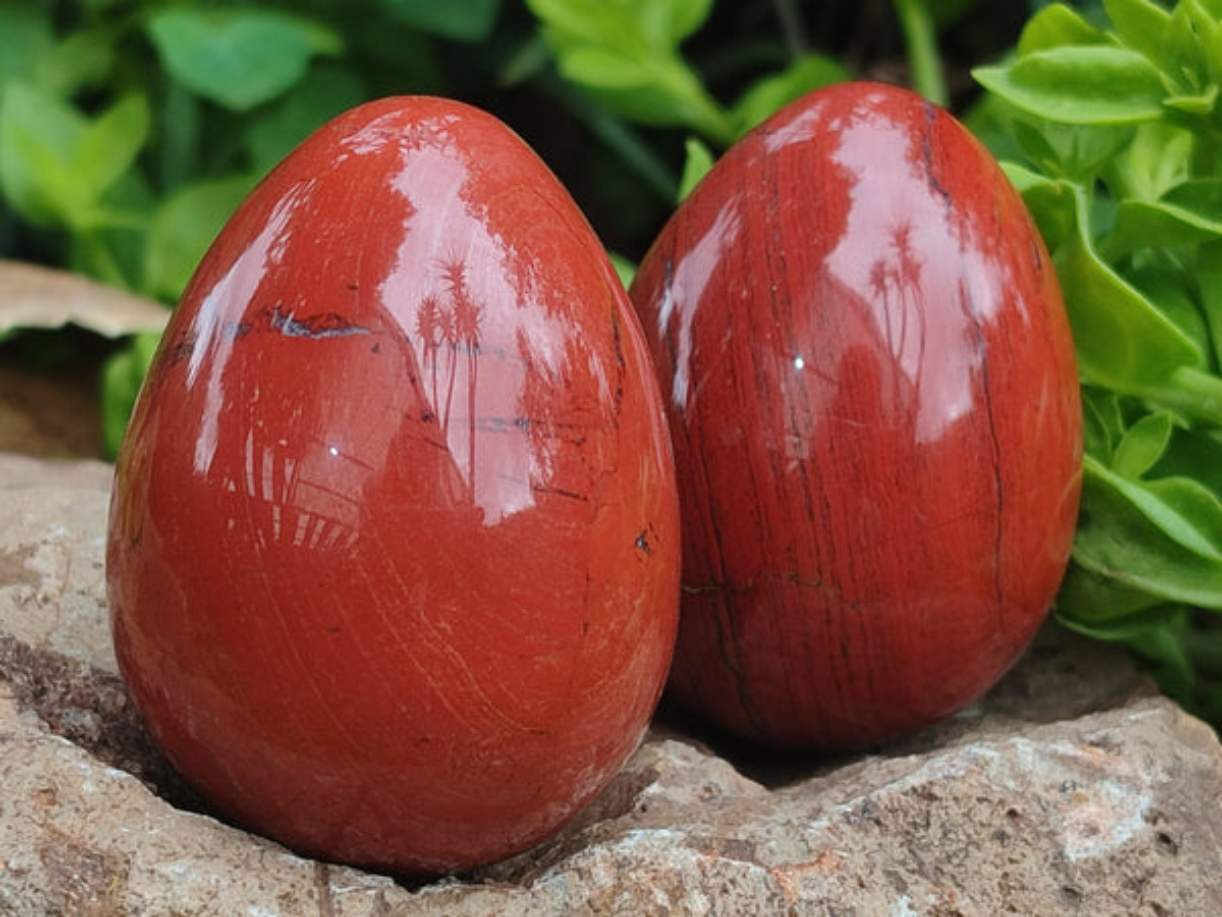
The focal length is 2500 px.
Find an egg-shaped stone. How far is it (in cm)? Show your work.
Location: (402, 502)
Edge pixels: (383, 869), (414, 98)
Size in the image = sqrt((414 - 383)**2 + (869 - 98)**2) = 772 px
Actual size ~ 6.9 cm
Distance from the camera = focal length * actual size / size in the image = 2500 * 6.9 / 772 = 22.3 cm
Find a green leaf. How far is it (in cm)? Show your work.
Location: (1117, 320)
Edge pixels: (1066, 241), (1159, 390)
Size in the image = sqrt((1159 - 1066)**2 + (390 - 241)**2) = 176 px
Actual size ~ 1.9 cm
Distance from the camera = focal length * actual size / size in the image = 2500 * 1.9 / 176 = 27.0 cm
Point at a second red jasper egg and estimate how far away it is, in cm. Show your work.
Location: (858, 420)
Edge pixels: (858, 744), (864, 84)
Size in the image = sqrt((864 - 858)**2 + (744 - 84)**2) = 660 px
Actual size ~ 6.7 cm
Distance from the camera = focal length * actual size / size in the image = 2500 * 6.7 / 660 = 25.4 cm
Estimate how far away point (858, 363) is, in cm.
24.8
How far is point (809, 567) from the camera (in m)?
0.252
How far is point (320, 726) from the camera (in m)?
0.223
